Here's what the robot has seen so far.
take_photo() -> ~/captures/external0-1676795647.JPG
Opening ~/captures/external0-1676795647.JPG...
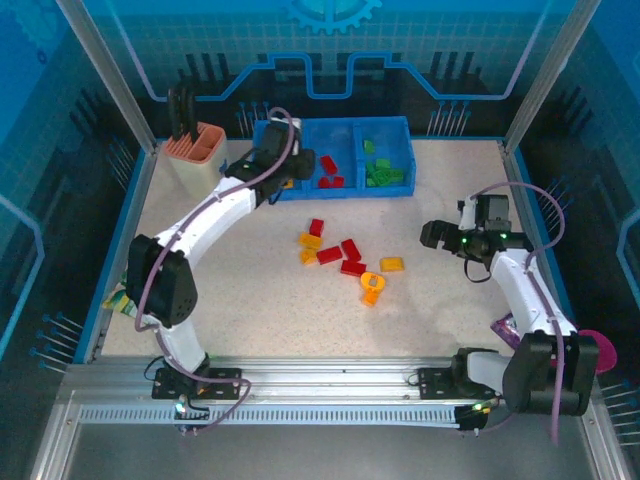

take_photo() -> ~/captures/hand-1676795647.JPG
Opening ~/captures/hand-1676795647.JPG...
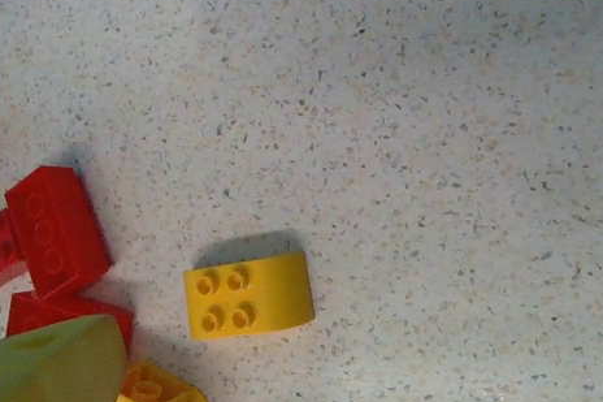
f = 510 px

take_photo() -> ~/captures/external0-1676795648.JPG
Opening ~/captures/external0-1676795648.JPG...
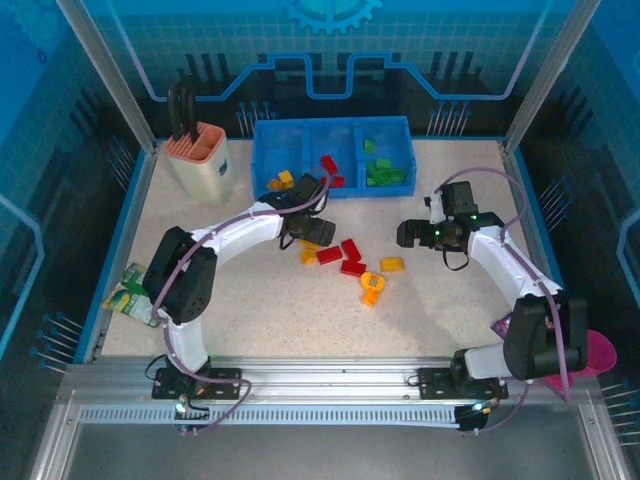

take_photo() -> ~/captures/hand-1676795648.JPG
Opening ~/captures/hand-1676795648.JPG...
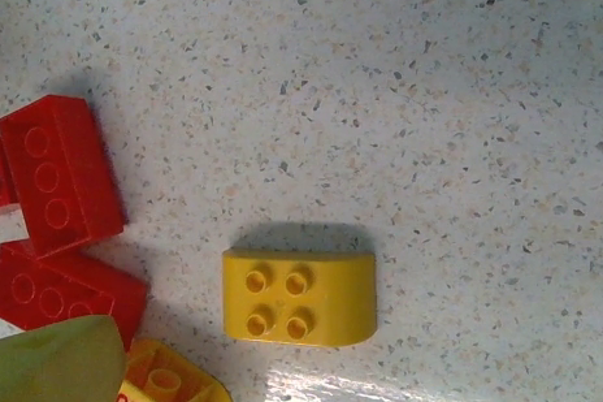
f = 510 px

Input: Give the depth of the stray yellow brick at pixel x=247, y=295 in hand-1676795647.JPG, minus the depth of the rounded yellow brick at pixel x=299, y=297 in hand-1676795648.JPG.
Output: 1.4 in
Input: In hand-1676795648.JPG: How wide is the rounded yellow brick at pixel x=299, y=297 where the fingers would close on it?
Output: 1.3 in
